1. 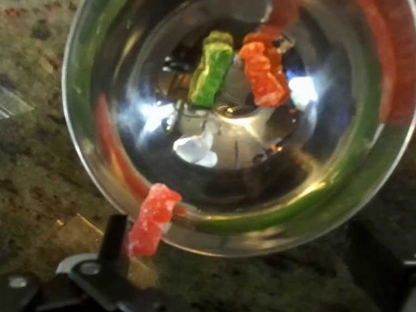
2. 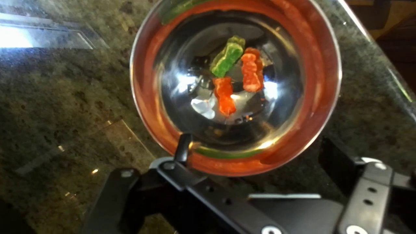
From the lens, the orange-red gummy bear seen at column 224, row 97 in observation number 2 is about 8 in away.
